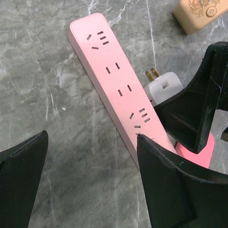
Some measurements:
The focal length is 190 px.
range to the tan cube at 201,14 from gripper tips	10.3 in
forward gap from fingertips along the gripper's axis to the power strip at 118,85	3.0 in
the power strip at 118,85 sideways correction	right by 1.1 in
